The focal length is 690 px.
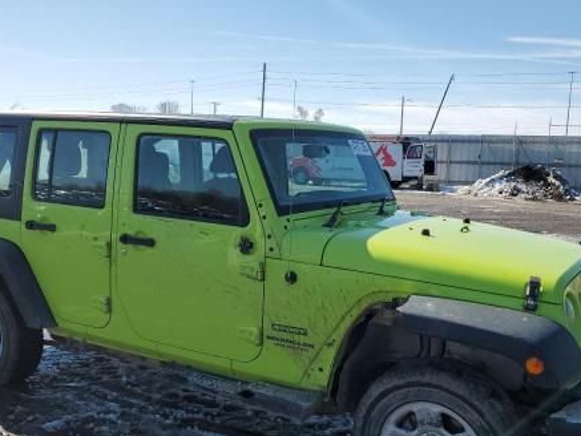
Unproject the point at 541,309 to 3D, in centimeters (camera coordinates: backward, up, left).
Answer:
(-323, -43, -118)

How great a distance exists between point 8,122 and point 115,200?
129 centimetres

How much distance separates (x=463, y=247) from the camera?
143 inches

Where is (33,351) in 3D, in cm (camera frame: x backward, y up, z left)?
(-507, -98, 189)

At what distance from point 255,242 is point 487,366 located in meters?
1.37

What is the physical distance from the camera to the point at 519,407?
3.35 metres

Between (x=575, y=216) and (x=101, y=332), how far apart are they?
1790 centimetres

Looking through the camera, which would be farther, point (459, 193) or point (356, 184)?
point (459, 193)

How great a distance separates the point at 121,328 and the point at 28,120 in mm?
1683

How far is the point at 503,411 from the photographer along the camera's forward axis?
3164mm

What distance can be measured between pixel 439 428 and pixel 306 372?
2.53ft

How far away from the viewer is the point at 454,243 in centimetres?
372

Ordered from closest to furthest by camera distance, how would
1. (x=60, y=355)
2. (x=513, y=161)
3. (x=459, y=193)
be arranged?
(x=60, y=355), (x=459, y=193), (x=513, y=161)

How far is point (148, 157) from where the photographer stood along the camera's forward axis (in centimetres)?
431

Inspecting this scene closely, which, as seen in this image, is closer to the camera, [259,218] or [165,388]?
[259,218]

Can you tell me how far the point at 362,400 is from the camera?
3.52 meters

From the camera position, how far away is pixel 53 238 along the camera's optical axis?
15.3ft

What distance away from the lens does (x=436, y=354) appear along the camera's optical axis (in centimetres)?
347

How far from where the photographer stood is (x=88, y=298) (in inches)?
179

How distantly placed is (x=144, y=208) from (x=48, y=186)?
0.91 metres

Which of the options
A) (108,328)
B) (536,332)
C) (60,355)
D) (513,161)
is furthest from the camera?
(513,161)

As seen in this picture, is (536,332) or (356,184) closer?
(536,332)

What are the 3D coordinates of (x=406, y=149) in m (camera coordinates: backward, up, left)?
(-30.93, 3.05, -5.16)
